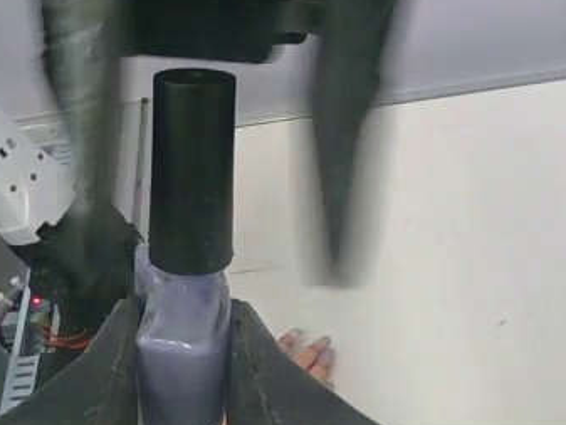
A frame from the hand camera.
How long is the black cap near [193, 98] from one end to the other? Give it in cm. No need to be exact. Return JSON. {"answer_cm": 3}
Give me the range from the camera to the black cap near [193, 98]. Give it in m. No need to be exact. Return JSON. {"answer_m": 0.11}
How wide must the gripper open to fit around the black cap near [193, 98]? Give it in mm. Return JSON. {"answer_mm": 14}
